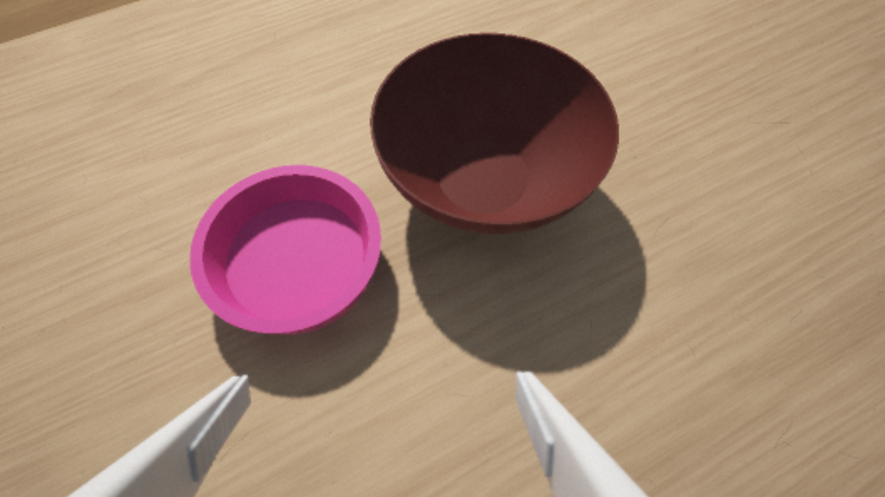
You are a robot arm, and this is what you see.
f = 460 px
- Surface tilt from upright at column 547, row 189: 49°
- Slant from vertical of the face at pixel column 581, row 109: 26°
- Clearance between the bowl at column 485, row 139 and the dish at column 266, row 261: 0.012 metres
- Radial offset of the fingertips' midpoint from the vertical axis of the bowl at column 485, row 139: 0.100 metres
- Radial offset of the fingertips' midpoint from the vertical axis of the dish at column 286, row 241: 0.067 metres
